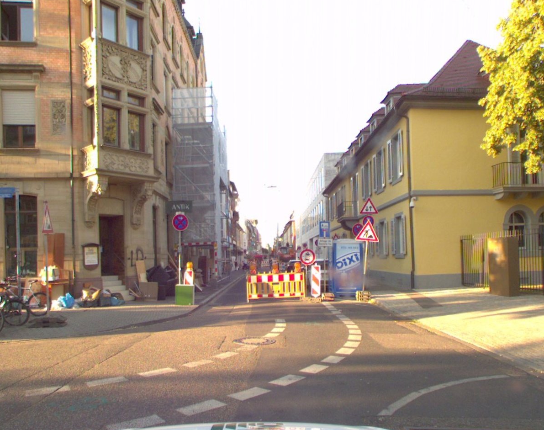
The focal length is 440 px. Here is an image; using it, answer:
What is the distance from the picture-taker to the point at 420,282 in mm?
18902

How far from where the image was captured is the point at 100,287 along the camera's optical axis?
1560 cm

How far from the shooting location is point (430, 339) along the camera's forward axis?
333 inches

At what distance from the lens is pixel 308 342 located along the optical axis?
7.92 meters

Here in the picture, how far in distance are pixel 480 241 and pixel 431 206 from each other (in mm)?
2598

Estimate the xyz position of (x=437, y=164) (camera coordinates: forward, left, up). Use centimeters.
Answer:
(1961, -693, 205)

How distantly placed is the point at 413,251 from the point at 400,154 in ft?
14.9

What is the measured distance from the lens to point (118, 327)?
10039 mm

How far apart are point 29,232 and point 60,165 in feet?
18.1

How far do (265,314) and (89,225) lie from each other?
24.9 ft

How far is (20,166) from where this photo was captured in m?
15.1

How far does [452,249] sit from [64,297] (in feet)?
51.0

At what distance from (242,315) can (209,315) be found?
3.24 feet

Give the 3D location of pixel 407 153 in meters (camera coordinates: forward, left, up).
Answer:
(20.16, -5.83, 2.58)

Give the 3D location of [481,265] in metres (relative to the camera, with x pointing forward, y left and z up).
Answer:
(19.50, -8.85, -2.17)

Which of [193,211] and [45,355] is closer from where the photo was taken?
[45,355]

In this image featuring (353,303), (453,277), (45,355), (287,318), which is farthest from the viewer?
(453,277)

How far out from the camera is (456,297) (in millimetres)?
15237

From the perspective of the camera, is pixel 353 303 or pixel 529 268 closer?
pixel 353 303

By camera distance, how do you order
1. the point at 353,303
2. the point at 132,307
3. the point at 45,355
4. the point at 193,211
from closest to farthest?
the point at 45,355
the point at 132,307
the point at 353,303
the point at 193,211

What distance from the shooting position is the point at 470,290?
1747 cm

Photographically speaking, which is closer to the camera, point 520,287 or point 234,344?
point 234,344

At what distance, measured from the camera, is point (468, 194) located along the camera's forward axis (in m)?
19.7
